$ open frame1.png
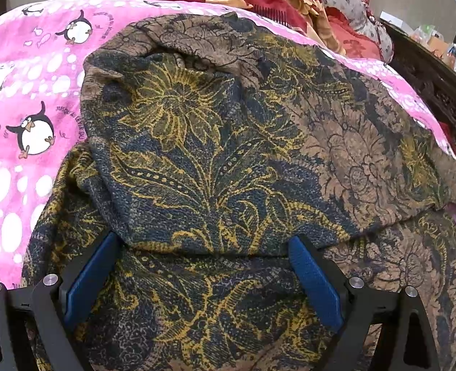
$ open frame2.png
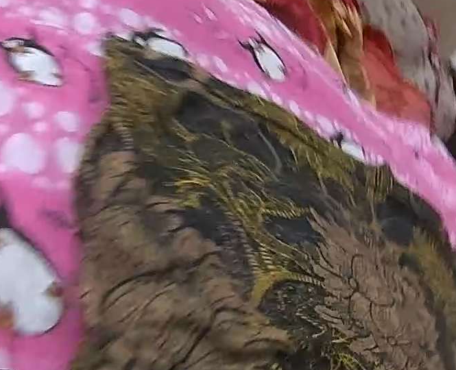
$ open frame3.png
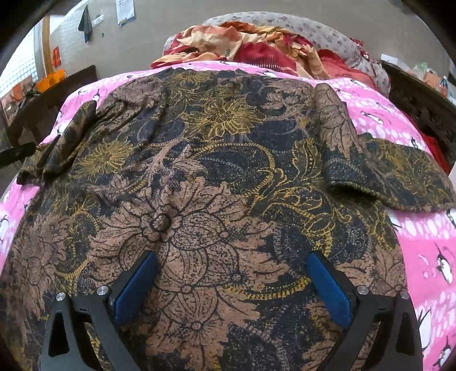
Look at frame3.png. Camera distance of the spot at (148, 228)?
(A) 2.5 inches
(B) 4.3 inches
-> B
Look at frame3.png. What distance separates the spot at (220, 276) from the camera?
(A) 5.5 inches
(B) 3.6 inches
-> B
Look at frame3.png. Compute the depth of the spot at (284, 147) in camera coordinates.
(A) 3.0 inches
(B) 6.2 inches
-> B
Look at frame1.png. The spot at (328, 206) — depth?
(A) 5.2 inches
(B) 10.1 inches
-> A
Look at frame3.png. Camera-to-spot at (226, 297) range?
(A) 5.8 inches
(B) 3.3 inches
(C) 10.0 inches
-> B
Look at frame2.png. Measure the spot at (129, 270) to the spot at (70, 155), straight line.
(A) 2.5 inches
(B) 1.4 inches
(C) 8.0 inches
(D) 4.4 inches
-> A
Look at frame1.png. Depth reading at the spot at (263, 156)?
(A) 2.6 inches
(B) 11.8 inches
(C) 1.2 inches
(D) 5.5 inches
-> D
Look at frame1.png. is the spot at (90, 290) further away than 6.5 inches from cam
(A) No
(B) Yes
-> A
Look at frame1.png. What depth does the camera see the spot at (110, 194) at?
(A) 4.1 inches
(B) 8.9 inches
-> A
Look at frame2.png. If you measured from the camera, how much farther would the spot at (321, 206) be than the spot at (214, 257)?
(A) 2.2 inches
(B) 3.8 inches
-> B
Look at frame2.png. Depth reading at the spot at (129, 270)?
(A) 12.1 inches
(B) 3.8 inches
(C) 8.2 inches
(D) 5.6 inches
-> D
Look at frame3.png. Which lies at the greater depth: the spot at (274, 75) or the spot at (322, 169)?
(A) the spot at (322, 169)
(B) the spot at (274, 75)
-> B
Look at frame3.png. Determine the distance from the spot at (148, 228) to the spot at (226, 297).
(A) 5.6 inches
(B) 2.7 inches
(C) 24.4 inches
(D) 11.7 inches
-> B
